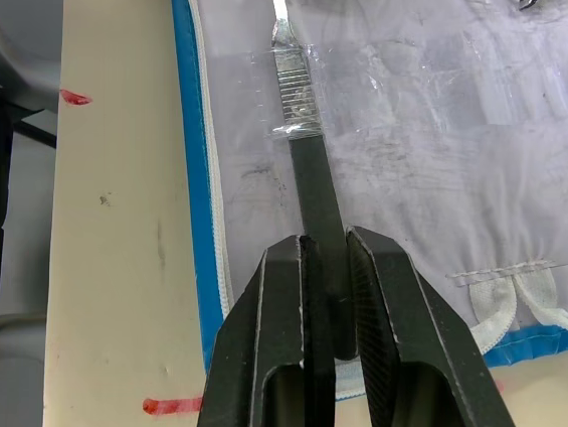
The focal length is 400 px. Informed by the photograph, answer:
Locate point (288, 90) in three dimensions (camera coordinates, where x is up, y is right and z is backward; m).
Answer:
(0.039, 0.001, -0.125)

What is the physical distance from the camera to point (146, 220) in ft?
0.396

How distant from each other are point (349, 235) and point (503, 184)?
0.059m

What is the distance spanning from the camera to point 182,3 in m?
0.132

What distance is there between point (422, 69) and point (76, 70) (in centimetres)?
11.6

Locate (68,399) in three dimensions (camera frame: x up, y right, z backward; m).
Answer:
(-0.053, -0.061, -0.111)

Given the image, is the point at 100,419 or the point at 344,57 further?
the point at 344,57

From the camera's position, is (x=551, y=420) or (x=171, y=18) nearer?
(x=551, y=420)

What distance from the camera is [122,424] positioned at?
0.110 metres

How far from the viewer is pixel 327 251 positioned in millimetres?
103

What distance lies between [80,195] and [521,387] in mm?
144

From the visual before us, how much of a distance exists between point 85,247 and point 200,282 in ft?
0.124

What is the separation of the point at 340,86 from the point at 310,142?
24 millimetres

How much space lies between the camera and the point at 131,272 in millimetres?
118

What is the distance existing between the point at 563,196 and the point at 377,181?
6.2cm

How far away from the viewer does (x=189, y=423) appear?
4.32 inches

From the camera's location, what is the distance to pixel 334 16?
0.135 meters

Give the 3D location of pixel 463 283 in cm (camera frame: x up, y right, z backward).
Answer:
(-2.1, 5.3, -11.5)

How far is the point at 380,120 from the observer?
12.6 cm

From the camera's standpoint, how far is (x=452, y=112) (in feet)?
0.425

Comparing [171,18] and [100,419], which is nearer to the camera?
[100,419]
